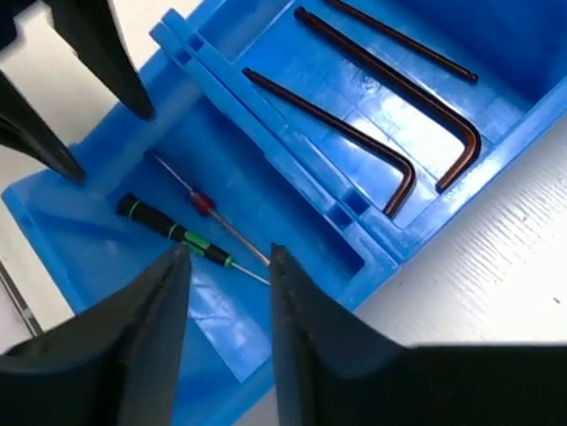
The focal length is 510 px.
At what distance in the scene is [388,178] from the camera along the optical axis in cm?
35.6

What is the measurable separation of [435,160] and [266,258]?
0.135 m

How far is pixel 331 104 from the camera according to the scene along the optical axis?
37.9 centimetres

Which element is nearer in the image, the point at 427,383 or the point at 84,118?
the point at 427,383

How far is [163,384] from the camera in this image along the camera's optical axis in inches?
4.00

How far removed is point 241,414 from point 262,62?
26.5 cm

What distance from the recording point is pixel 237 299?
0.374m

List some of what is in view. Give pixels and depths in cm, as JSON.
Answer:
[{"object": "blue bin", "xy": [225, 337], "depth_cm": 37.2}]

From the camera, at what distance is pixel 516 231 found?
0.331 m

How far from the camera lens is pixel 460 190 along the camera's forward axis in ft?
0.778

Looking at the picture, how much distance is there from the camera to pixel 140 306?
9.6 centimetres

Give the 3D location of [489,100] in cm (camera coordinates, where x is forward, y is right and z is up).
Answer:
(34.6, 13.6, 7.5)

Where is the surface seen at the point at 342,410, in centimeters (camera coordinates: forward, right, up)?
(4.8, 0.5, -1.8)

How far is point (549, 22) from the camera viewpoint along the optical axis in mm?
268

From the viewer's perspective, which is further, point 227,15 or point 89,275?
point 227,15

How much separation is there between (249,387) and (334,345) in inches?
7.20

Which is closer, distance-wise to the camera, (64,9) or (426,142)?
(64,9)
